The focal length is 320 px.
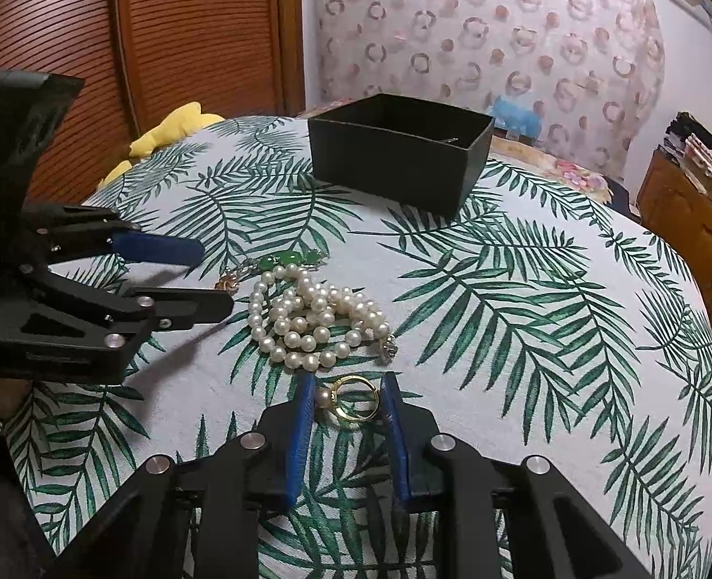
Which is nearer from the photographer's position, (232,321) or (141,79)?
(232,321)

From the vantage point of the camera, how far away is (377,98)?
29.3cm

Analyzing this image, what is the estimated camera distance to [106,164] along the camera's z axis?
0.69 metres

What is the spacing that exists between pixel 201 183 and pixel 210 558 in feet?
1.01

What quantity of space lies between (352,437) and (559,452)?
9.6 cm

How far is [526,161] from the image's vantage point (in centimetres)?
106.0

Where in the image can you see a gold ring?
(357, 402)

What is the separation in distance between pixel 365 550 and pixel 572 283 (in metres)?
0.20

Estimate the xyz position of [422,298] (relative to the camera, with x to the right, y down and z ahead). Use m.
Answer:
(0.036, 0.005, 0.170)

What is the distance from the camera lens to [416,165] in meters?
0.21

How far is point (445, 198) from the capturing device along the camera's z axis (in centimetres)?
21.2

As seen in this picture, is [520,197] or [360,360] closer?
[360,360]

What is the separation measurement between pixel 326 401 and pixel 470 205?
191 mm

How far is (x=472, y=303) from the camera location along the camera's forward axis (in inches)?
6.59

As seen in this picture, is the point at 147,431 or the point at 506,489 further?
the point at 147,431

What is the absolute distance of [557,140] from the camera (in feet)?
5.05

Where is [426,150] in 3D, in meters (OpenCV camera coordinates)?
(0.047, -0.093, 0.194)

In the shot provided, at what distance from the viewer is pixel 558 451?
0.351 ft
